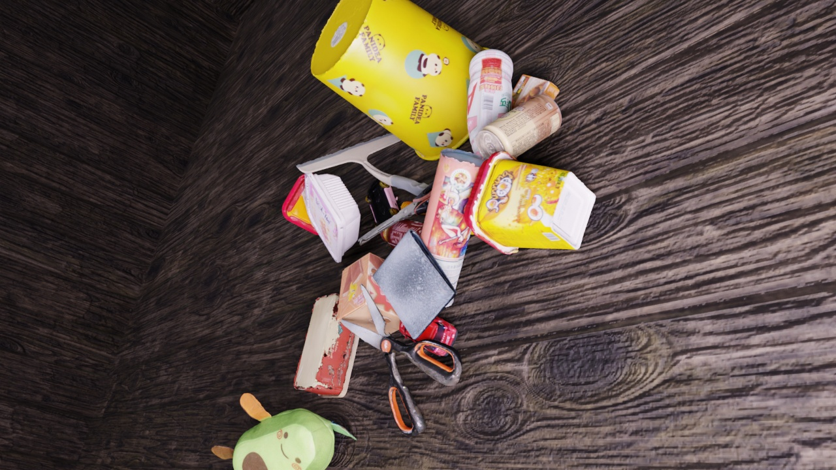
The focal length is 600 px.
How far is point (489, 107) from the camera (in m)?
0.859
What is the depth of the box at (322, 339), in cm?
104.3
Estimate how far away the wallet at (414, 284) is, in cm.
81.5
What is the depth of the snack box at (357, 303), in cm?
96.1
